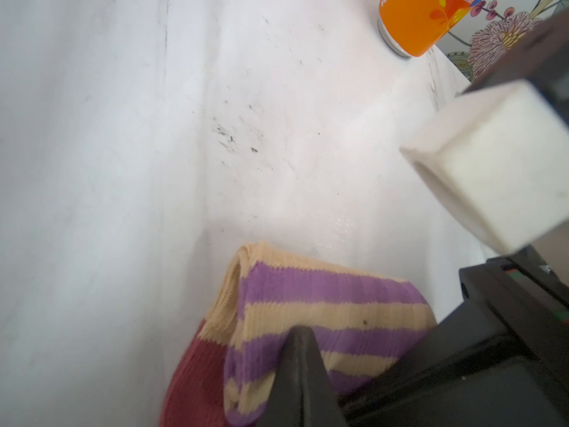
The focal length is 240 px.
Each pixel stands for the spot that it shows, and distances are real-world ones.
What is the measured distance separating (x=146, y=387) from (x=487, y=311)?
12.8 cm

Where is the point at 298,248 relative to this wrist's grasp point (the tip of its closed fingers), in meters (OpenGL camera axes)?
(0.002, 0.031, -0.036)

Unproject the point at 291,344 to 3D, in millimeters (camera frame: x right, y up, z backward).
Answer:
(3, -42, -84)

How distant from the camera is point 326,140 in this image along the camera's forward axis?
0.524 ft

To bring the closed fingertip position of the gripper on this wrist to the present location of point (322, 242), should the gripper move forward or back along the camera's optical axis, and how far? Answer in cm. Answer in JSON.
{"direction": "forward", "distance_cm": 4.3}

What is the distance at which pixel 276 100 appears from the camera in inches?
5.93

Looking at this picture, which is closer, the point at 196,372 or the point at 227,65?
the point at 196,372

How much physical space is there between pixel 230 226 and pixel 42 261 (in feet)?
0.213

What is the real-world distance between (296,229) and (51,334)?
100 mm

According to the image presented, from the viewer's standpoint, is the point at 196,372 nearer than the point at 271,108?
Yes

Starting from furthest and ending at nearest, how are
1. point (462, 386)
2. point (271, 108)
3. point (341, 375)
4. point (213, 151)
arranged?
1. point (271, 108)
2. point (213, 151)
3. point (341, 375)
4. point (462, 386)

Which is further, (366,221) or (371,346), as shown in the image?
(366,221)

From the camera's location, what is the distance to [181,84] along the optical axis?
0.127 meters

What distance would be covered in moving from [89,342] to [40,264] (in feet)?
0.098

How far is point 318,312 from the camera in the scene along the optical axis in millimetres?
91

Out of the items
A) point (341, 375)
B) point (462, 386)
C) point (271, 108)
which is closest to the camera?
point (462, 386)

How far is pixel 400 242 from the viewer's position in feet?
0.539

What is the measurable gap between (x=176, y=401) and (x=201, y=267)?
0.145 ft

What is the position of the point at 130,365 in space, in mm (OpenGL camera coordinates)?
(-55, -51, -91)

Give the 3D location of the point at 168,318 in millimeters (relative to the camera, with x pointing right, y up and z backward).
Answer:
(-45, -39, -99)

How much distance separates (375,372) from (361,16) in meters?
0.270

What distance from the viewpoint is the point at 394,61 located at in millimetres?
226

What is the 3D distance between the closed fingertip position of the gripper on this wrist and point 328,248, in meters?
0.056

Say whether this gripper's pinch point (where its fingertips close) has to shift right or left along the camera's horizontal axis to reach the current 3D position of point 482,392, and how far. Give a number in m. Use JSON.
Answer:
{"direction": "right", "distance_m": 0.053}

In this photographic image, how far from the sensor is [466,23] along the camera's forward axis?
1.023ft

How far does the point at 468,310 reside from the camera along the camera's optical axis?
0.293 ft

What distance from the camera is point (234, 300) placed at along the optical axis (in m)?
0.095
